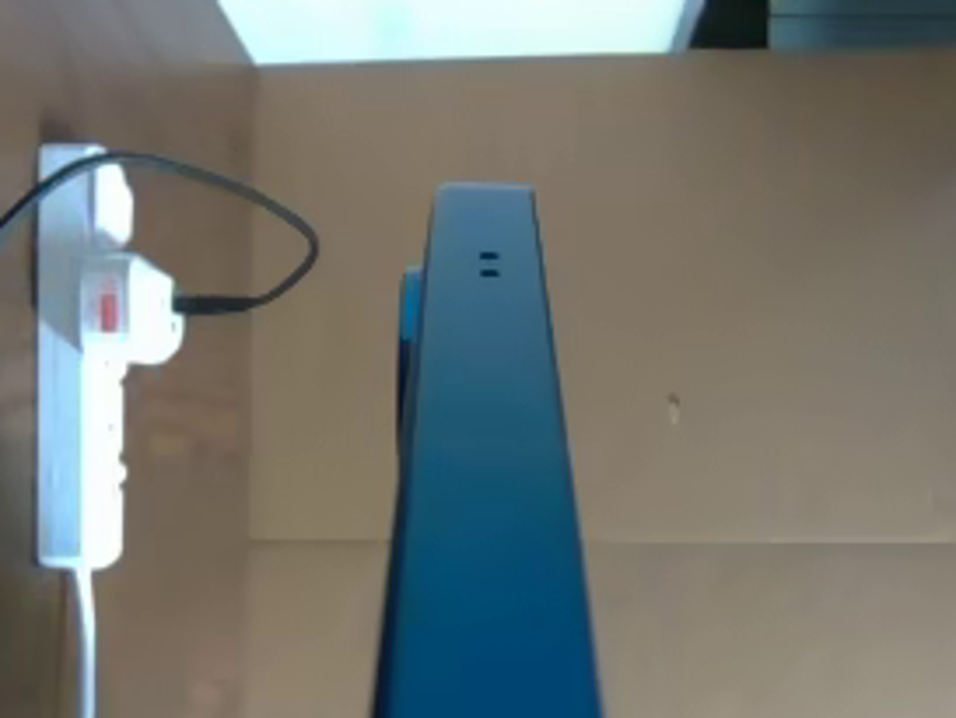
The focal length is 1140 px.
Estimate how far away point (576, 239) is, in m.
0.930
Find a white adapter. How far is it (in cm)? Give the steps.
Location: (106, 320)
Endpoints: (108, 166), (108, 565)
Size in the image = 565 - 166 = 399 px
Physical size: about 20.0 cm
Distance from the camera = focal length * physical size / size in the image = 1140 * 20.0 / 399 = 57.1 cm
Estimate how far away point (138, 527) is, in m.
0.708
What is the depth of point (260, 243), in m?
0.997
